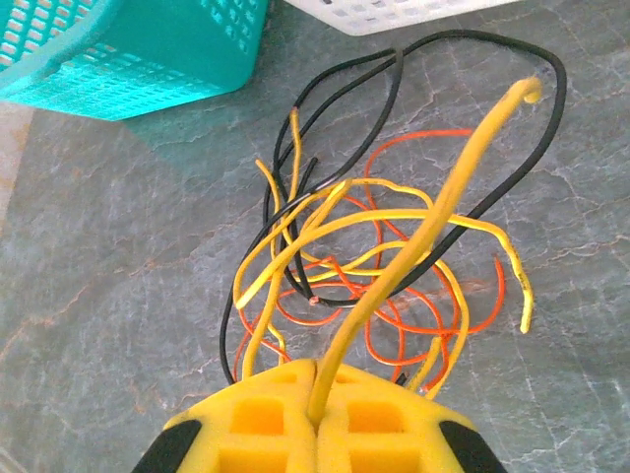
- camera to the teal basket at (129, 48) distance pls
Roughly is fine.
- 0.20 m from the camera.
- Please determine how far apart the teal basket at (129, 48) and the point at (373, 113) are. Roughly is fine.
- Somewhere around 0.13 m.
- farther from camera: the point at (409, 304) or the point at (373, 113)?
- That's the point at (373, 113).
- Work out which of the point at (448, 35) and the point at (614, 101) is closer to the camera.
- The nearer one is the point at (614, 101).
- What distance separates the point at (518, 317) from the camera? Roughly is fine.
- It's about 0.15 m away.
